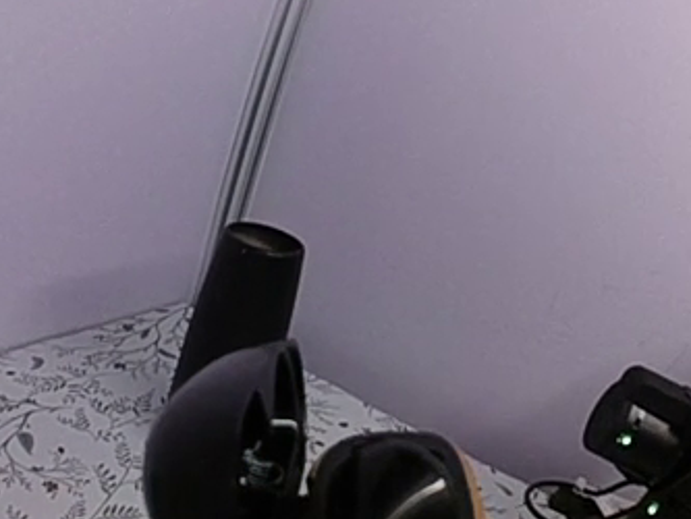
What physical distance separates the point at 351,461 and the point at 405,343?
78.1 cm

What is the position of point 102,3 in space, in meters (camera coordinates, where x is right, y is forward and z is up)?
(-0.232, 0.614, 0.239)

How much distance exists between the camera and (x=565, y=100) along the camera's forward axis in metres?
0.724

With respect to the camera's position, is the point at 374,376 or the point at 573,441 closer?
the point at 573,441

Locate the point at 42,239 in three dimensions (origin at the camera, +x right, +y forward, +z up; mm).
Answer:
(-305, 670, 18)

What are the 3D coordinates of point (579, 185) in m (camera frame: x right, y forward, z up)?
(0.252, 0.730, 0.079)

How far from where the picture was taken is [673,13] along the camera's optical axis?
655 millimetres

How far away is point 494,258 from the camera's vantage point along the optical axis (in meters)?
0.785

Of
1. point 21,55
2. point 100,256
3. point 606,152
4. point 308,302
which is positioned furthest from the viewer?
point 308,302

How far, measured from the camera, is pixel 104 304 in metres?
0.793

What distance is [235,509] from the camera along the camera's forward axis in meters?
0.072

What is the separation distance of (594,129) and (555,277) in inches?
6.58

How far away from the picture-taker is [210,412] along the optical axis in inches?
3.16

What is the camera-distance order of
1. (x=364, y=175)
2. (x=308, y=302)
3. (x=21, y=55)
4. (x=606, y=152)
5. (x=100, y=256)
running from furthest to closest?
(x=308, y=302), (x=364, y=175), (x=100, y=256), (x=606, y=152), (x=21, y=55)

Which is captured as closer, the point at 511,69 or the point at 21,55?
the point at 21,55

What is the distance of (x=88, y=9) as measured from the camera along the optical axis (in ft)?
1.976

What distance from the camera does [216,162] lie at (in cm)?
88.1

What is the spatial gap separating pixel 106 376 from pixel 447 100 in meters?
0.480

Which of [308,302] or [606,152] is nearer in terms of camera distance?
[606,152]

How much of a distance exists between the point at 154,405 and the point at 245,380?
2.074 feet

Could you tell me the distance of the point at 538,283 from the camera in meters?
0.766

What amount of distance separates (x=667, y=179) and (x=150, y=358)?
0.593m

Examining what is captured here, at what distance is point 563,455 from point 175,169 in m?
0.564
